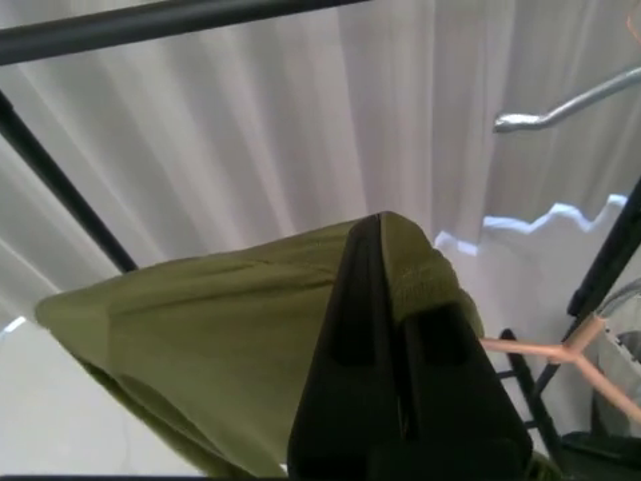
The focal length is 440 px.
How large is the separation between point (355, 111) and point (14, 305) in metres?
1.36

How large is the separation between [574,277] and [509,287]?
0.715 feet

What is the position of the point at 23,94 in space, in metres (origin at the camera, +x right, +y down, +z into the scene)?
(-0.672, -0.332, 1.018)

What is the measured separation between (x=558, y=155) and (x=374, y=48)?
0.71 m

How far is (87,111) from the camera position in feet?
3.50

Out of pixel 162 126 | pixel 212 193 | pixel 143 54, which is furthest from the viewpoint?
pixel 212 193

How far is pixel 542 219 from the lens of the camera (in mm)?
1534

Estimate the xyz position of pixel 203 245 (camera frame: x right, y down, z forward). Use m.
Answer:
(-0.387, 0.016, 1.476)

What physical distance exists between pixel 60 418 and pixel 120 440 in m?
0.23

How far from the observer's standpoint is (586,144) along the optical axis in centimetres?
130.2

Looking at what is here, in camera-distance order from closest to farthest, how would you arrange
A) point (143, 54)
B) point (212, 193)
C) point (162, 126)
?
point (143, 54), point (162, 126), point (212, 193)

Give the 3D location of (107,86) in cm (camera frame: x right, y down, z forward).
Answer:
(-49.5, -36.1, 103.9)

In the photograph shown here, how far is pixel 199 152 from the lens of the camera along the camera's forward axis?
1197mm

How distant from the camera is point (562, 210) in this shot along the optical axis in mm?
1532

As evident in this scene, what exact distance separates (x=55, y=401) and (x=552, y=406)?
150.8cm

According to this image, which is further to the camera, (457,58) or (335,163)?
(335,163)

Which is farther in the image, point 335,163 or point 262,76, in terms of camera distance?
point 335,163

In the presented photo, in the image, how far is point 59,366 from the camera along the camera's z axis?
149.6 centimetres

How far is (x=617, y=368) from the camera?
2.622ft

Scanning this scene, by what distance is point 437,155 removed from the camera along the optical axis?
125.3cm

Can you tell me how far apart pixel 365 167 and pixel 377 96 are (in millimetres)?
226

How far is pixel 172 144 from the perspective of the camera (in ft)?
3.86

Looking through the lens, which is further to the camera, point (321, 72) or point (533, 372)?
point (533, 372)
